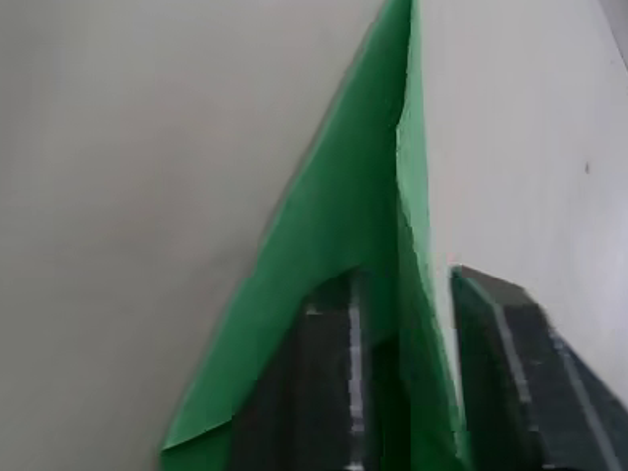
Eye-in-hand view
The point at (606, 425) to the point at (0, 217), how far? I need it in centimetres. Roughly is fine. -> 7 centimeters
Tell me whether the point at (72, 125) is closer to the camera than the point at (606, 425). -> no
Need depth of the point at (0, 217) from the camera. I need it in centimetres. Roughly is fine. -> 8 centimeters
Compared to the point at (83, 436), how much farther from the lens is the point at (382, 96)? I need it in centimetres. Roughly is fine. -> 4 centimeters
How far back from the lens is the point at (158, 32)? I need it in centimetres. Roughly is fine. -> 9 centimeters
